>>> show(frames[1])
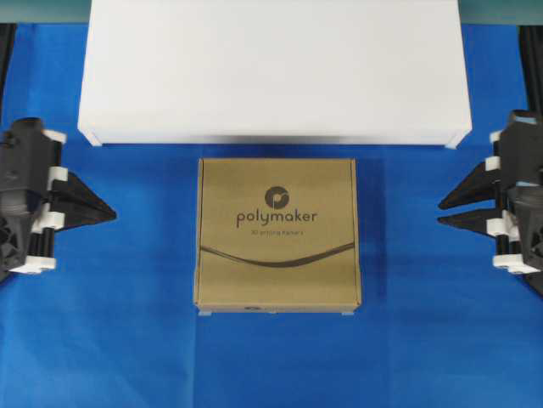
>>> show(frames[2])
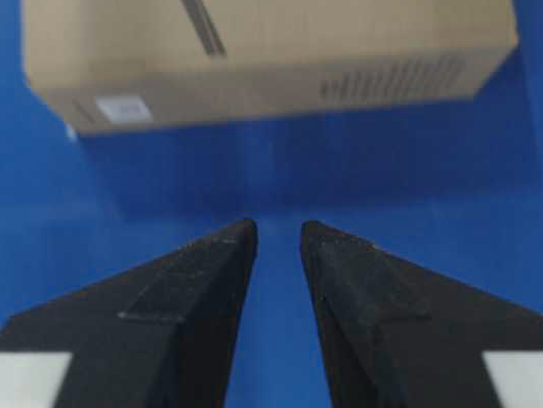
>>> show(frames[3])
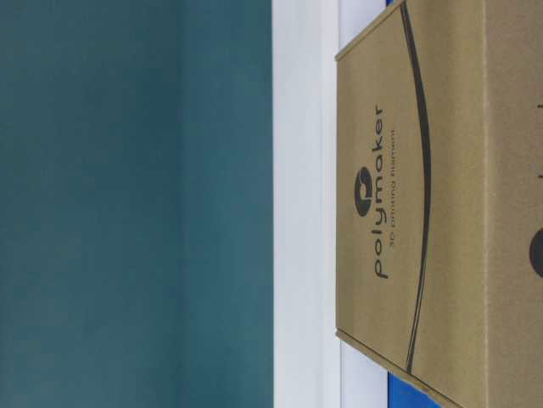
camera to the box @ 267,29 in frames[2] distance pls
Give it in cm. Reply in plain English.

The image puts the box @ 267,29 in frames[2] at a depth of 28.3 centimeters.

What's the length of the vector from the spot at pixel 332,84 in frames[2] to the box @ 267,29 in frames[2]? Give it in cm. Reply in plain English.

Measured point to point, the spot at pixel 332,84 in frames[2] and the box @ 267,29 in frames[2] are 4.5 centimeters apart.

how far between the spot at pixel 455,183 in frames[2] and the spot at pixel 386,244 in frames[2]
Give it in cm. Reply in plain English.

The 3D distance between the spot at pixel 455,183 in frames[2] and the spot at pixel 386,244 in frames[2] comes to 4.7 centimeters.

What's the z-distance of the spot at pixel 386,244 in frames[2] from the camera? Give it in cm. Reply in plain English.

From where the picture was taken, the spot at pixel 386,244 in frames[2] is about 33.2 centimeters away.

